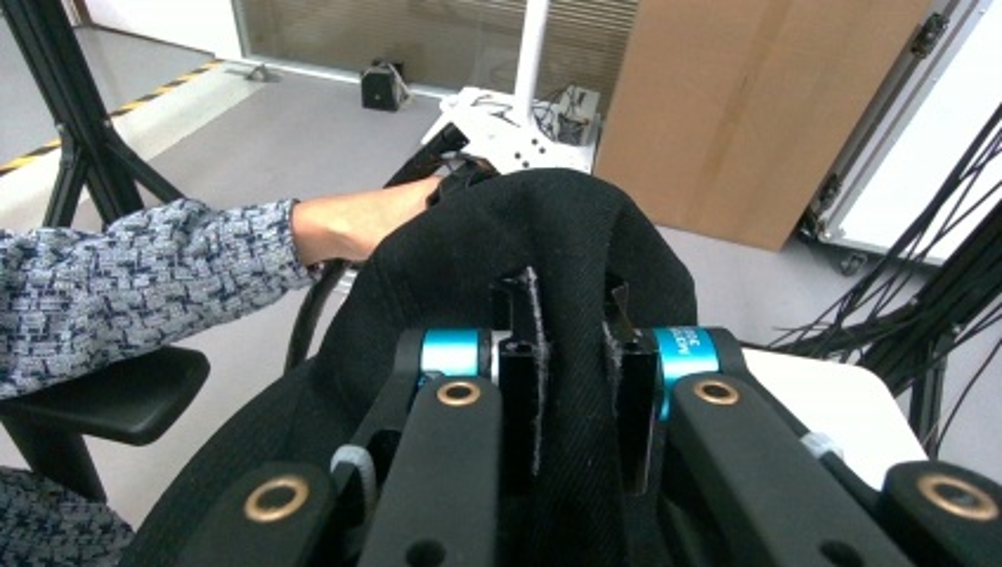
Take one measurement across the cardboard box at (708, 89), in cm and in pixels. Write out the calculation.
Real size ~ 73.3 cm
Opposite edges: (624, 66), (852, 128)
Apparent size = sqrt((852 - 624)**2 + (128 - 66)**2) = 236 px
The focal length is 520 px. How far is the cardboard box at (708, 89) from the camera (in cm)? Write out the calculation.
Distance = focal length * real size / apparent size = 520 * 73.3 / 236 = 161.5 cm
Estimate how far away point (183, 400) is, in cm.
42.8
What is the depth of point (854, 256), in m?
1.834
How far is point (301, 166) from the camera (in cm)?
208.6
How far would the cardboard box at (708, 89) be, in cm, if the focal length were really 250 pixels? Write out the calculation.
Distance = focal length * real size / apparent size = 250 * 73.3 / 236 = 77.6 cm
